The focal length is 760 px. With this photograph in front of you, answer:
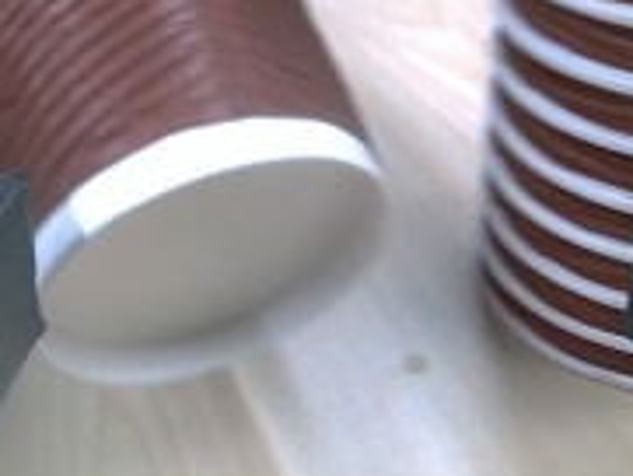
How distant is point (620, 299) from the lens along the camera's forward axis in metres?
0.177

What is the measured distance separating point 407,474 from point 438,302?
0.181 ft

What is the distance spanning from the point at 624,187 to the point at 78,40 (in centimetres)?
11.3

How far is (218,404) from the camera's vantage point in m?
0.200

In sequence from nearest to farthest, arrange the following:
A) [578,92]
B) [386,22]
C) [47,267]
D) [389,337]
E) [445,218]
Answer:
[47,267], [578,92], [389,337], [445,218], [386,22]

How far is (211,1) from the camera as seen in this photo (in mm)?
115

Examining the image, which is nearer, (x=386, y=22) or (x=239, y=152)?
(x=239, y=152)

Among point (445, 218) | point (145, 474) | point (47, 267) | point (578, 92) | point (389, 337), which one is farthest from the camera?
point (445, 218)

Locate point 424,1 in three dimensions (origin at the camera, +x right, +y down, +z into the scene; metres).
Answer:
(0.053, -0.117, 0.371)

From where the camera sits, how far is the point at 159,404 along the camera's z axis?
0.201 m

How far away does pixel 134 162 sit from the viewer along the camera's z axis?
0.105 meters

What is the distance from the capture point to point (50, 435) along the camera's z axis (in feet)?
0.641

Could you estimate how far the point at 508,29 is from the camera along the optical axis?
168 mm

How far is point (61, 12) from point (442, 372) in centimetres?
13.6

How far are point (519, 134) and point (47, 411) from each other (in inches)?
5.47

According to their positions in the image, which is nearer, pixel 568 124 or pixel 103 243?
pixel 103 243

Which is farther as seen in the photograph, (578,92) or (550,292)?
(550,292)

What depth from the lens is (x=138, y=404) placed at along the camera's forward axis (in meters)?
0.201

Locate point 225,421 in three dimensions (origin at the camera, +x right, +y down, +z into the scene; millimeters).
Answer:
(-23, 46, 196)

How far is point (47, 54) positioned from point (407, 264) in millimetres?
146

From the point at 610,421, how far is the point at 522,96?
3.22 inches

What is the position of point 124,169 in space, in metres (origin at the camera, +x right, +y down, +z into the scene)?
(-0.027, -0.010, 0.106)

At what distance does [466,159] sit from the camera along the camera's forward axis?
0.273 metres
